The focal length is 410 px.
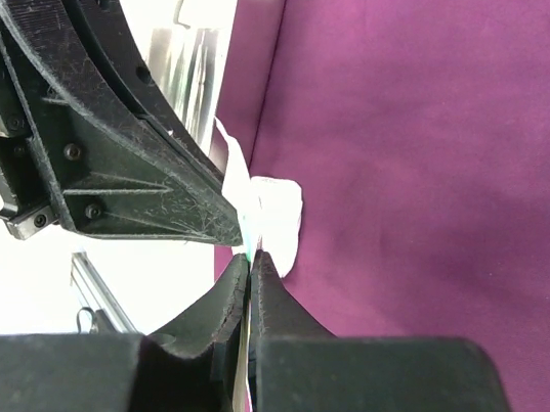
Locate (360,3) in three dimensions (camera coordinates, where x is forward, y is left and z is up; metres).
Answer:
(0.241, -0.051, 0.121)

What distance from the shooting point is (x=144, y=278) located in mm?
502

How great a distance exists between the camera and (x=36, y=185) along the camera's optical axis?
0.167 meters

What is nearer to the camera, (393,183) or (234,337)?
(234,337)

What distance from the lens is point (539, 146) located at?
0.168 metres

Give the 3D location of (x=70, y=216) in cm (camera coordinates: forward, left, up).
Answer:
(16.7, 8.6, -0.4)

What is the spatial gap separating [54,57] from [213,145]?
15.6cm

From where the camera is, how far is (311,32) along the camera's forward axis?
273 mm

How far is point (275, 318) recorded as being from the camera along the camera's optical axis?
3.34 inches

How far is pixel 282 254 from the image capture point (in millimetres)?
277

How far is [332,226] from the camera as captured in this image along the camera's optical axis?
25.8cm

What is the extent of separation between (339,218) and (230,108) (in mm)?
109

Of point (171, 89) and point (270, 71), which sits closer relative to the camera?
point (270, 71)

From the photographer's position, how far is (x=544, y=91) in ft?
0.546

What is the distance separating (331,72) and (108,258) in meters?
0.503

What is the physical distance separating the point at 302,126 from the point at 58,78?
6.83 inches

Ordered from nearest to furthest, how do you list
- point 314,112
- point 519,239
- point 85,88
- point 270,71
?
1. point 85,88
2. point 519,239
3. point 314,112
4. point 270,71
